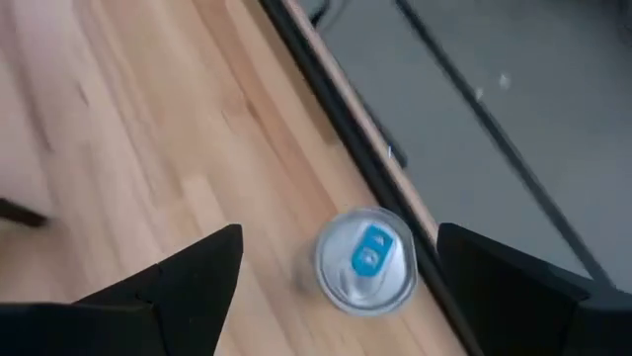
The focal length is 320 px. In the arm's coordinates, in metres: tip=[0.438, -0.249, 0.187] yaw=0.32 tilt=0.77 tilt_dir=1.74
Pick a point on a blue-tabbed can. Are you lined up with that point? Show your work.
Blue-tabbed can: at (365, 261)
Going straight down, the gripper lands at: (319, 258)
Error right in the image ~ 0.023 m
Error up in the image ~ -0.001 m
Image right, in the arm's axes = (cos(yaw), sin(yaw)) = (cos(0.32), sin(0.32)) = (0.949, 0.315)
Image up, in the arm's axes = (-sin(yaw), cos(yaw)) = (-0.315, 0.949)
Move = error right * image right + error up * image up = 0.023 * (0.949, 0.315) + (-0.001) * (-0.315, 0.949) = (0.022, 0.006) m
Goal = tip + move = (0.438, -0.249) + (0.022, 0.006) = (0.460, -0.243) m
Length of the move = sqrt(0.022**2 + 0.006**2) = 0.023 m
Lined up (within 0.02 m)? 0.023 >= 0.02, so no
